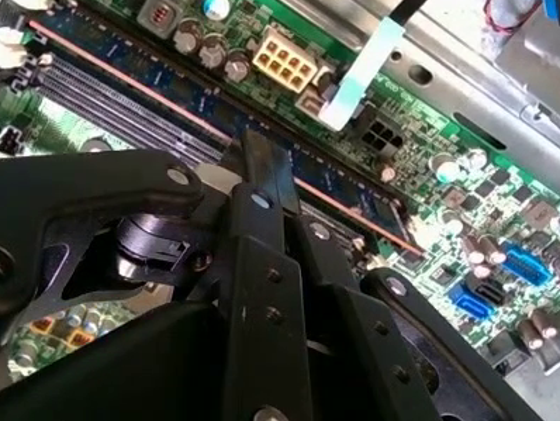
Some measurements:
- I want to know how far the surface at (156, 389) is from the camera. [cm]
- ~6.9 centimeters
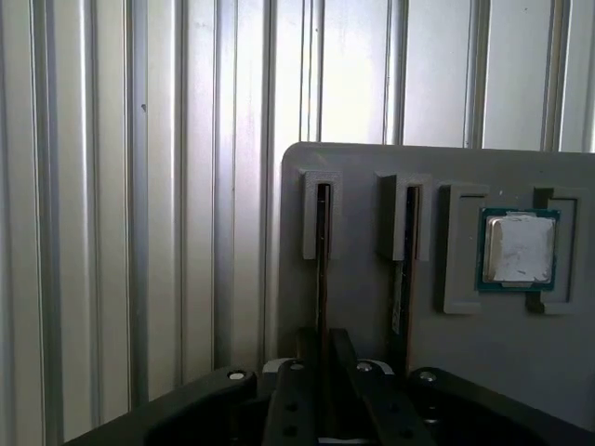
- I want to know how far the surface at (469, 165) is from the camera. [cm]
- ~16.7 centimeters
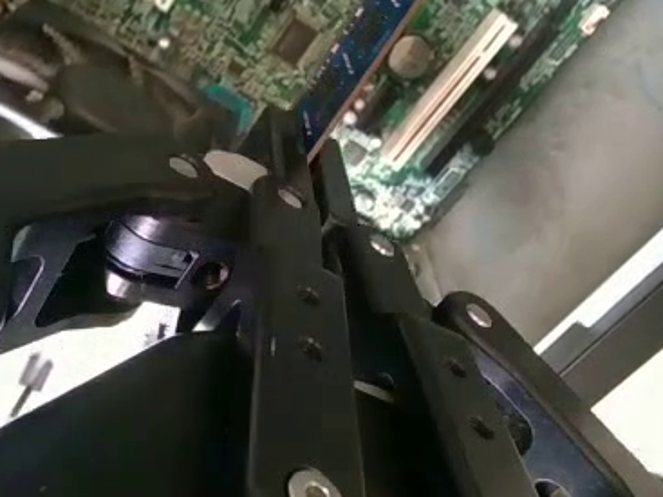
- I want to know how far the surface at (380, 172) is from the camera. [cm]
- ~36.6 centimeters
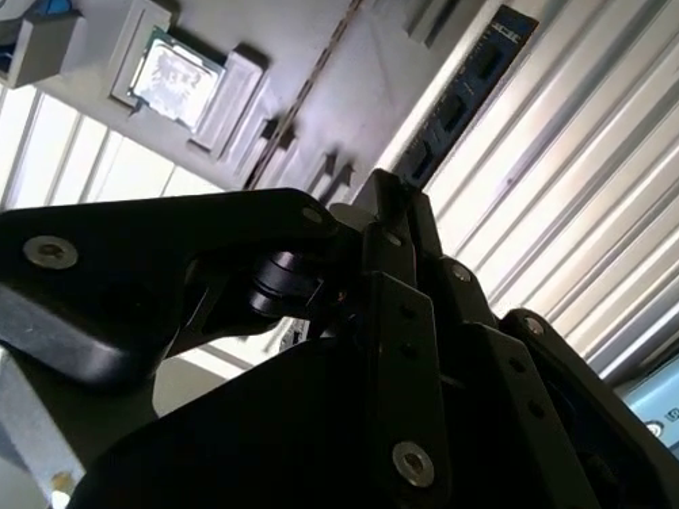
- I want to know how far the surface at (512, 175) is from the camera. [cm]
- ~28.5 centimeters
